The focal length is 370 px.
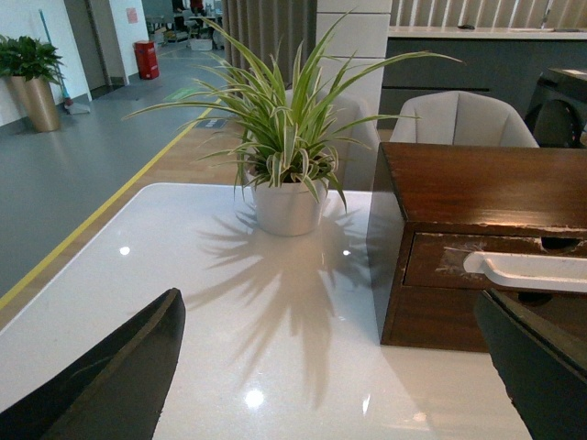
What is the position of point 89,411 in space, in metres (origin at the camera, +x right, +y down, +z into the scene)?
(-0.035, 0.032, 0.062)

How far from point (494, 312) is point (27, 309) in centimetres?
66.9

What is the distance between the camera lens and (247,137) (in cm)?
68.6

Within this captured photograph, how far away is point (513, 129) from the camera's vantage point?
1.091m

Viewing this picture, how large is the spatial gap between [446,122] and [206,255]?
899 mm

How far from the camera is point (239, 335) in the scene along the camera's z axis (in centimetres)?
52.3

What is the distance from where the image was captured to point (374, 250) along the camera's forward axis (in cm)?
59.6

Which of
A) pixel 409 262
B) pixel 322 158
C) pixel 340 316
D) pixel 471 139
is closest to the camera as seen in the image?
pixel 409 262

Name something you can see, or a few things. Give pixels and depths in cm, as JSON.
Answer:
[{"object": "handle", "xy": [532, 271], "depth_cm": 40.1}]

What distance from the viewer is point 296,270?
0.651 metres

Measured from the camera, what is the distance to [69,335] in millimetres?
520

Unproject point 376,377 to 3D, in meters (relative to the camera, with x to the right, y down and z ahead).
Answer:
(0.106, 0.193, 0.463)

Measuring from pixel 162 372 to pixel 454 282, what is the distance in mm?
404

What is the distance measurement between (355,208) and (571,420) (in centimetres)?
78.8

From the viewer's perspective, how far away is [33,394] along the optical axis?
0.206 feet

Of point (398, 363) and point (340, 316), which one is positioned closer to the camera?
point (398, 363)

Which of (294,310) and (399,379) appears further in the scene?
(294,310)

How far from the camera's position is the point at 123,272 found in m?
0.643
